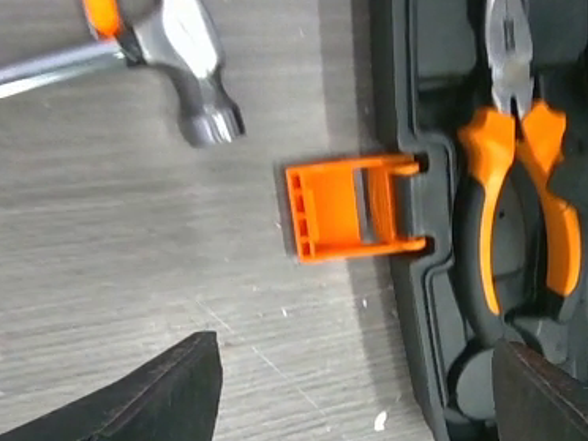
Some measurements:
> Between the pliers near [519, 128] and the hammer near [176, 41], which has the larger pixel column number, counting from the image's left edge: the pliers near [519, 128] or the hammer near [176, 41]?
the pliers
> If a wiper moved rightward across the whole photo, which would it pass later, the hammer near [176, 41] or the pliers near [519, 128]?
the pliers
